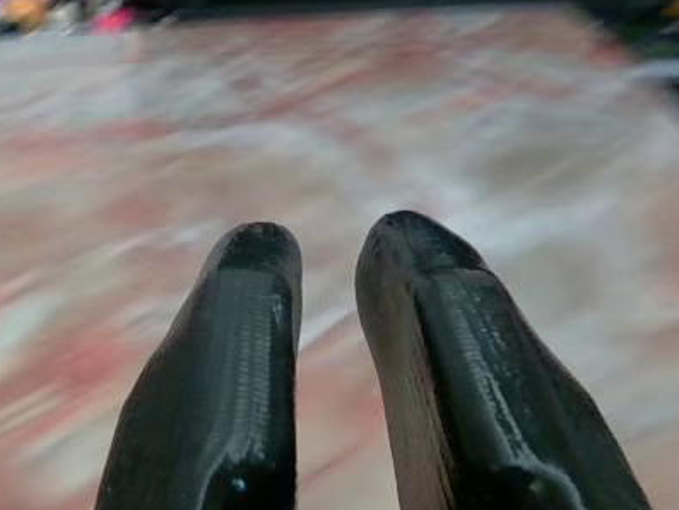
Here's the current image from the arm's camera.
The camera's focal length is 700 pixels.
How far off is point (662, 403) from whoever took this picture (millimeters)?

roughly 271 mm

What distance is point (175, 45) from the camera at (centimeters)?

roughly 80.0 cm

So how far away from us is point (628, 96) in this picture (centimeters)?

roughly 54.0 cm

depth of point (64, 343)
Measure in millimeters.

roughly 302 mm

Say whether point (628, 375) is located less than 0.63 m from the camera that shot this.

yes

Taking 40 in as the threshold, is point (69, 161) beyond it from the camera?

no

